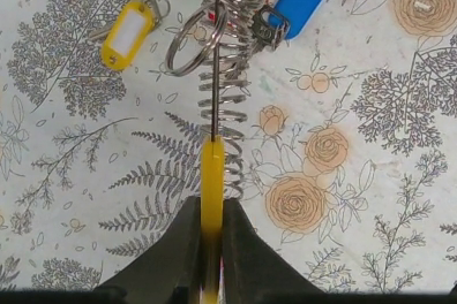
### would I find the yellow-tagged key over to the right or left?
Left.

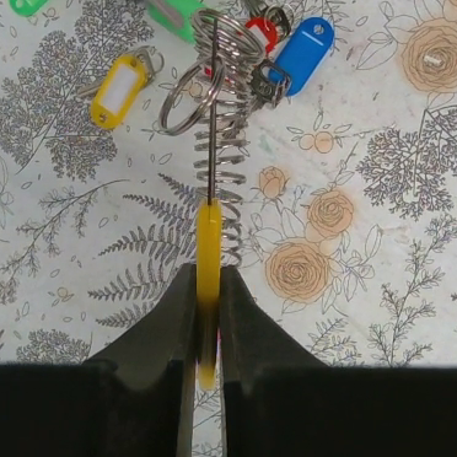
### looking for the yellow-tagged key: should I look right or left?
Left.

